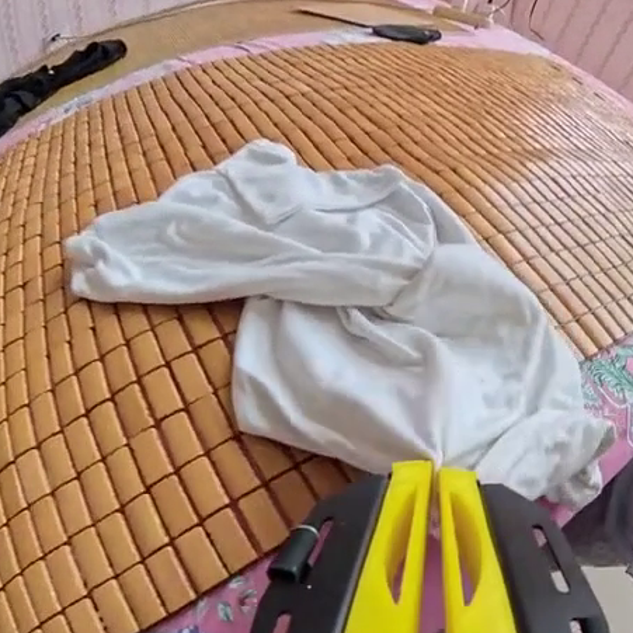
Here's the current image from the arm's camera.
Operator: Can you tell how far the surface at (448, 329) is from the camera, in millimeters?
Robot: 298 mm
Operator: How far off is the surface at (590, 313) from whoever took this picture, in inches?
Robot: 13.7 in
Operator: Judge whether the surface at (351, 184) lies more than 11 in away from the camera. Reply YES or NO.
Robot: YES
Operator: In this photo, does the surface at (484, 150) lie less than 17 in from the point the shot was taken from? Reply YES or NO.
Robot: NO
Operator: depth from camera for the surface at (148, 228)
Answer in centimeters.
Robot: 40.1 cm
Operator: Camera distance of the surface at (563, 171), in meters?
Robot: 0.528 m
